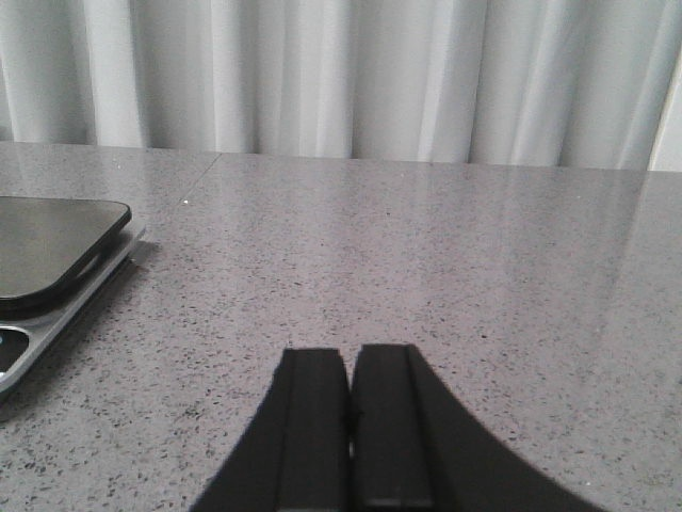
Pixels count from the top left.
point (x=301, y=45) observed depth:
67.2 centimeters
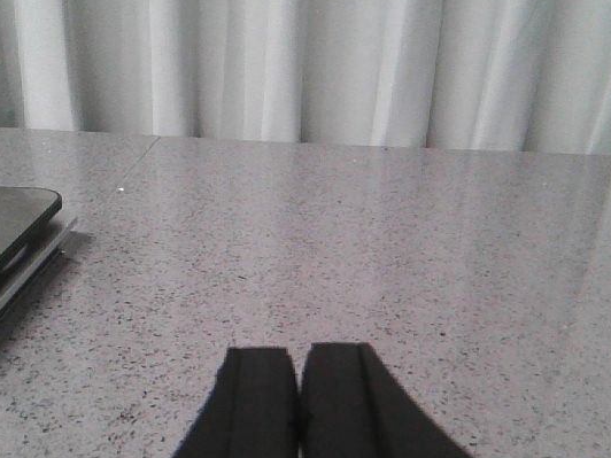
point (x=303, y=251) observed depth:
39.9 centimeters
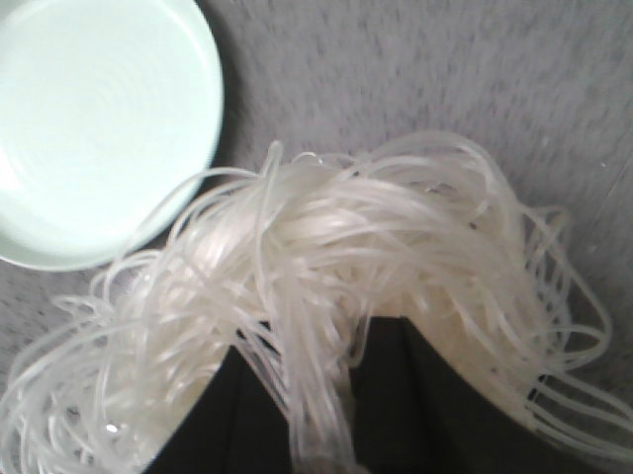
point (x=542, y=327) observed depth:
14.9 centimeters
